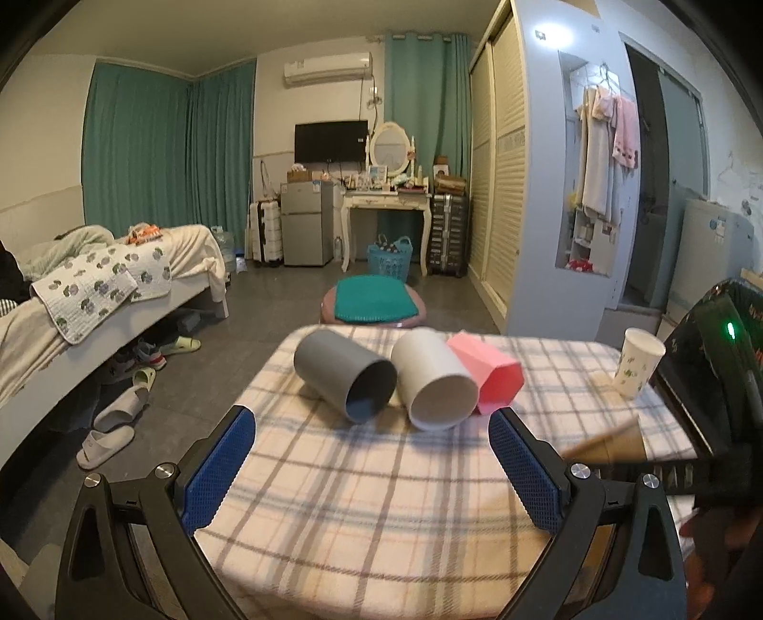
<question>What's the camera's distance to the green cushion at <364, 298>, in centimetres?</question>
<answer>Roughly 71.4cm</answer>
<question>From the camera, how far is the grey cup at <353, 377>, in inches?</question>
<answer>Roughly 10.1in</answer>
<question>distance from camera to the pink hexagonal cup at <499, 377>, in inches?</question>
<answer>Roughly 10.9in</answer>
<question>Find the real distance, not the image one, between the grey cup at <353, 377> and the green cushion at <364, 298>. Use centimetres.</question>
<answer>Roughly 47.1cm</answer>
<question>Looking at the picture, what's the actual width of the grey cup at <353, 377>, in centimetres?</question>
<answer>Roughly 6.4cm</answer>
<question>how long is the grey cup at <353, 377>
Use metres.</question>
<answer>Roughly 0.113m</answer>
